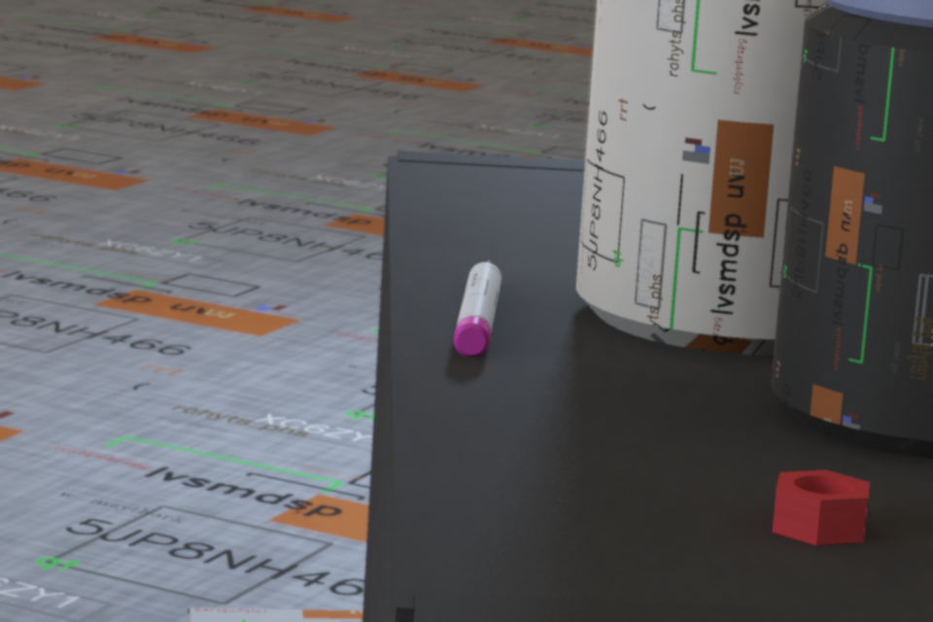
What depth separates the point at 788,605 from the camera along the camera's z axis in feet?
1.770

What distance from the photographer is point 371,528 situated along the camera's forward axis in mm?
890

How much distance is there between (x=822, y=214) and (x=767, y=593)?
127 mm

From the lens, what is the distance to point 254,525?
1317 millimetres

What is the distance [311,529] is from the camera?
51.83 inches

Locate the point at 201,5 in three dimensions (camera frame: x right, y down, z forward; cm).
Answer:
(-29.2, -33.7, 301.5)

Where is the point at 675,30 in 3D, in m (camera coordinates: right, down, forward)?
(0.054, -0.072, 0.708)

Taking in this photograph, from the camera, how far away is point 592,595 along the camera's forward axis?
538 millimetres

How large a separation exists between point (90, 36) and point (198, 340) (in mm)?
1170

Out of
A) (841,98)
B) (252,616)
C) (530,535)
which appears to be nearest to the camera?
(530,535)

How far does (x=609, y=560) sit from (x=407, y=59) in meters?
2.196

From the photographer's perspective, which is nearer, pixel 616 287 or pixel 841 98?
pixel 841 98

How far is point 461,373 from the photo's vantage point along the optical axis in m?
0.691

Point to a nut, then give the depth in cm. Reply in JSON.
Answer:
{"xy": [820, 507], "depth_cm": 57.4}

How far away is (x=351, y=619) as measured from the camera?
3.732 ft

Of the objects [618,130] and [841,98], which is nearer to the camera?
[841,98]

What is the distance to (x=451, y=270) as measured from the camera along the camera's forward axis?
31.49 inches

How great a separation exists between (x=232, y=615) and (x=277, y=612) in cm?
1.9
